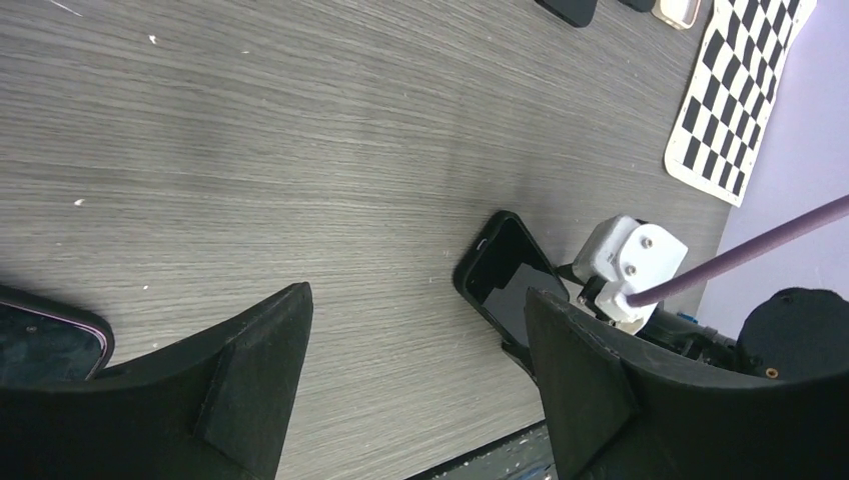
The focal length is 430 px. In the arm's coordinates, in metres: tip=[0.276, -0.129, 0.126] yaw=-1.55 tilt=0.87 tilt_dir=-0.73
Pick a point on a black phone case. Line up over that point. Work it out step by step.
Black phone case: pixel (503, 215)
Going straight down, the gripper lands at: (287, 230)
Gap right in the image ≈ 0.169 m
Gap up in the image ≈ -0.015 m (measured parallel to the ground, though from here the point appears above the landing spot)
Image right, in the arm's axes = (cos(yaw), sin(yaw)) = (cos(-1.55), sin(-1.55)) = (0.021, -1.000)
Image up, in the arm's axes = (-sin(yaw), cos(yaw)) = (1.000, 0.021)
Move = gap right · image right + gap up · image up = 0.169 · (0.021, -1.000) + (-0.015) · (1.000, 0.021) = (-0.011, -0.169) m
New position = tip + move = (0.276, -0.129) + (-0.011, -0.169) = (0.265, -0.298) m
Length of the move = √((-0.011)² + (-0.169)²) = 0.169 m
Lined up to begin with (within 0.02 m)? 0.169 ≥ 0.02, so no
